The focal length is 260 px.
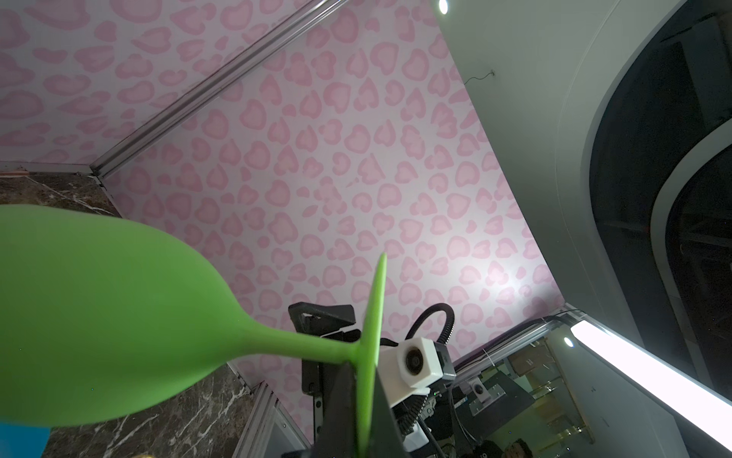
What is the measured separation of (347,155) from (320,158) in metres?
0.076

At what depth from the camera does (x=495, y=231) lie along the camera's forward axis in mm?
766

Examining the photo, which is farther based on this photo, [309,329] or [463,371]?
[463,371]

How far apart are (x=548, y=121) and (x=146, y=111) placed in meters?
2.401

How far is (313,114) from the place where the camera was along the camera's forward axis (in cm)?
68.9

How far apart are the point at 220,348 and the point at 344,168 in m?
0.653

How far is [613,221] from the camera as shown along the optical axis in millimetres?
2056

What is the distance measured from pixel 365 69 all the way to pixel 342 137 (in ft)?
0.561

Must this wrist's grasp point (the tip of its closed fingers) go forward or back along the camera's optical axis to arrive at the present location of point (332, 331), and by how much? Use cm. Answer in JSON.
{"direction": "forward", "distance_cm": 19.5}

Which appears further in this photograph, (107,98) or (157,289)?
(107,98)

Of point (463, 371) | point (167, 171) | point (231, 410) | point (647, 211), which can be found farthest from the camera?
point (647, 211)

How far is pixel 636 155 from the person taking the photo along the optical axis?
6.177 ft

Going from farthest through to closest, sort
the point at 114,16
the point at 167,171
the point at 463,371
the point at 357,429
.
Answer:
the point at 463,371 → the point at 167,171 → the point at 114,16 → the point at 357,429

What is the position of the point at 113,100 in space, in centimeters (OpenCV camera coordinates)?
(-50.0, -24.9, 52.7)

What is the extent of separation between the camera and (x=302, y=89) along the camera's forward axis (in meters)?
0.676

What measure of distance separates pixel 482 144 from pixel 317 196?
19.18 inches

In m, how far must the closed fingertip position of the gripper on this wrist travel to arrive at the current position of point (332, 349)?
0.012

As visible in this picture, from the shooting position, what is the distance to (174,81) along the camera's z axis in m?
0.579

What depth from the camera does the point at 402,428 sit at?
12.52 inches

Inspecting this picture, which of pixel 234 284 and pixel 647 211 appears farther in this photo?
pixel 647 211

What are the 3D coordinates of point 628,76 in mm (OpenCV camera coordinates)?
(1619, -845, 1518)

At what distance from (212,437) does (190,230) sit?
48.9cm

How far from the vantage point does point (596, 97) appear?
153.7 cm

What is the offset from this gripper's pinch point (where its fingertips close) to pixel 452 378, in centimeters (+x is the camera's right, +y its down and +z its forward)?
(8.8, 7.4, 13.5)

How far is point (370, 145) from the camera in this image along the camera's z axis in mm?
712

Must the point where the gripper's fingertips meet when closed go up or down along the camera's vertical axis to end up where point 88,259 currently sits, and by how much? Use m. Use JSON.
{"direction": "up", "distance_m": 0.041}

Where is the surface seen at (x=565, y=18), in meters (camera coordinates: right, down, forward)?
(1.198, -1.122, 1.456)
